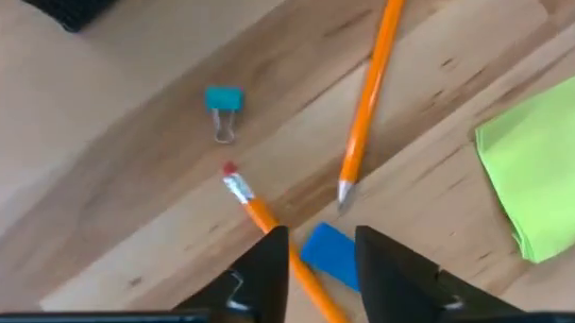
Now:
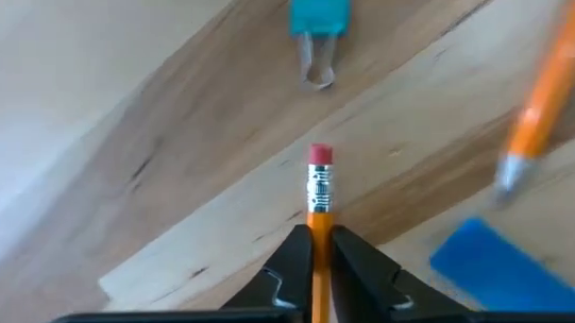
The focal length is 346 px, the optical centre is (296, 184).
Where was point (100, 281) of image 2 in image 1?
[41, 301]
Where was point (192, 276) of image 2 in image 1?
[131, 286]
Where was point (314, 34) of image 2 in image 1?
[220, 110]
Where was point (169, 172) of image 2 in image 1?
[113, 205]
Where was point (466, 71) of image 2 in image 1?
[312, 134]
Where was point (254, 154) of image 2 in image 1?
[180, 189]
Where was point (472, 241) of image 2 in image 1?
[326, 237]
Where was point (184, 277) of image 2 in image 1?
[122, 288]
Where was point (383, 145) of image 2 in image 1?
[267, 179]
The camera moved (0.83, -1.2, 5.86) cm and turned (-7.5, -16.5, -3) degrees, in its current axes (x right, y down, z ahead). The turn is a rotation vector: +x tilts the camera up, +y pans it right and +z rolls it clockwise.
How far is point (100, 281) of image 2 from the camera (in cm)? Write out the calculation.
In image 1: (41, 301)
Lens distortion: small
Without the rotation = (41, 301) rotated by (7.5, 16.5, 3) degrees = (172, 231)
Parallax in x = 172 - 100 = 72 px
Pixels from centre = 172 - 296 = -124 px
Depth = (focal length * move right - pixels from centre * move ahead) / parallax = (346 * 0.83 - (-124) * 5.86) / 72 = (287.18 - (-726.64)) / 72 = 1013.82 / 72 = 14.1 cm
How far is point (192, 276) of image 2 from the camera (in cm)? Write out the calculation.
In image 1: (131, 286)
Lens distortion: small
Without the rotation = (131, 286) rotated by (7.5, 16.5, 3) degrees = (241, 226)
Parallax in y = 226 - 276 = -50 px
Pixels from centre = 226 - 184 = 42 px
Depth = (focal length * move down - pixels from centre * move ahead) / parallax = (346 * (-1.2) - 42 * 5.86) / (-50) = (-415.2 - 246.12) / (-50) = -661.32 / (-50) = 13.2 cm
